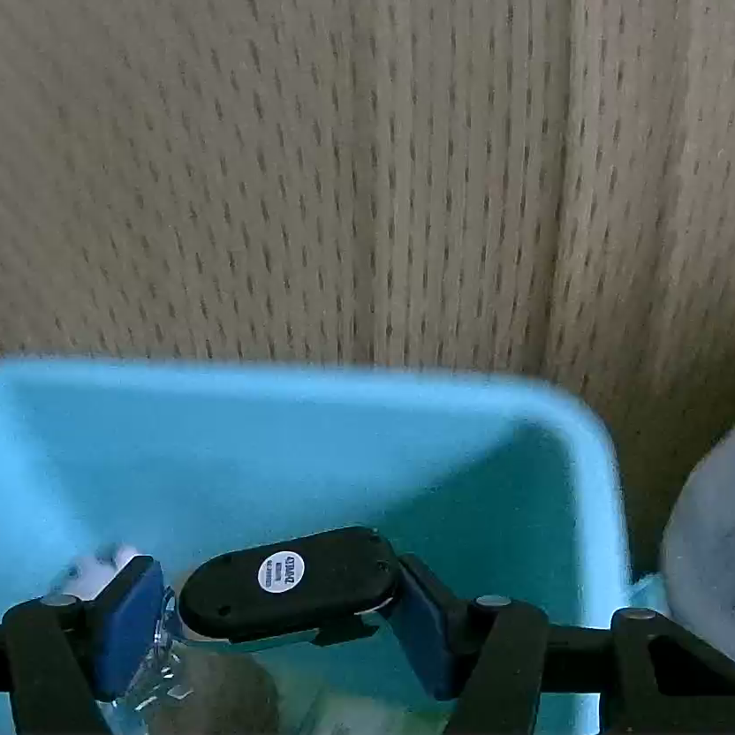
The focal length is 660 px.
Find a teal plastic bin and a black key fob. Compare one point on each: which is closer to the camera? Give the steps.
Teal plastic bin: at (40, 465), depth ≈ 29.5 cm
Black key fob: at (334, 576), depth ≈ 12.6 cm
Comparison: 12.6 < 29.5
Closer to the camera: black key fob
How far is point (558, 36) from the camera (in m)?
0.225
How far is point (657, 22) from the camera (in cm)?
20.9
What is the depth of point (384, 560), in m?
0.126
